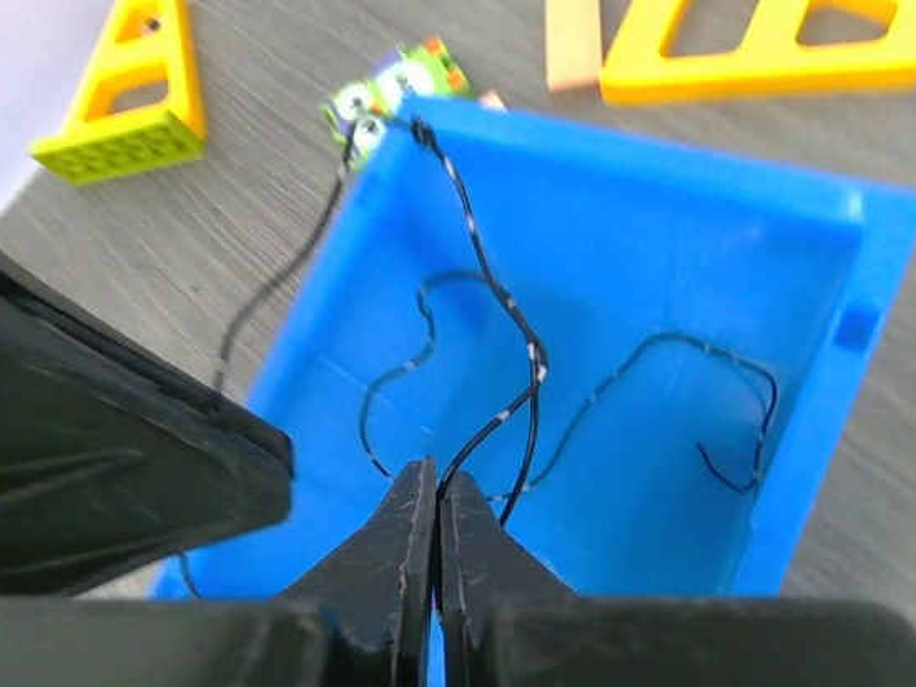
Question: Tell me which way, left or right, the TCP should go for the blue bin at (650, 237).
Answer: right

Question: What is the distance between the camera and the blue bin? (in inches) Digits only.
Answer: 9

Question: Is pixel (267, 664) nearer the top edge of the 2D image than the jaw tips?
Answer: no

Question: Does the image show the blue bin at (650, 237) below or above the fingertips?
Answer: above

